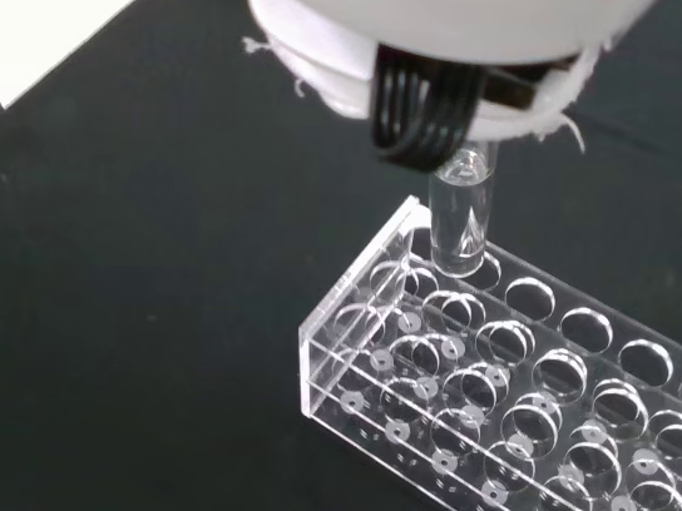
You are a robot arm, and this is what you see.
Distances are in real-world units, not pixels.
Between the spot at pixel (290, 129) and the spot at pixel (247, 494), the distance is 213 mm.
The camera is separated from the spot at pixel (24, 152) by 432 mm.
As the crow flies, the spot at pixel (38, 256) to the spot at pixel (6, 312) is 34 mm.
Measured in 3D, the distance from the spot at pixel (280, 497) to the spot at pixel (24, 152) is 244 mm.
